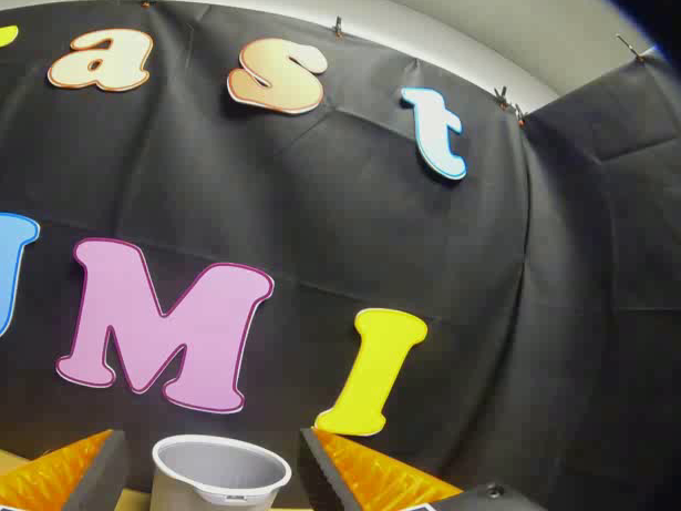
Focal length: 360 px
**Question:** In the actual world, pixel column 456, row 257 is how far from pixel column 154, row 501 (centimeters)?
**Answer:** 83.2 cm.

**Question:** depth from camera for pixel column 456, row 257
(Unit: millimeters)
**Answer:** 829 mm.

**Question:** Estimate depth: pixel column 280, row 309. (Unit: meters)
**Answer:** 0.655 m.

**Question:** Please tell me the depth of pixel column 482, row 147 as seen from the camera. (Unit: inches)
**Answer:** 36.1 in.

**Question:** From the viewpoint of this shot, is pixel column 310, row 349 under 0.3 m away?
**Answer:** No.

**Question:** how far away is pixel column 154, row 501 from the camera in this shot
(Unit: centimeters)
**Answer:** 37.1 cm.

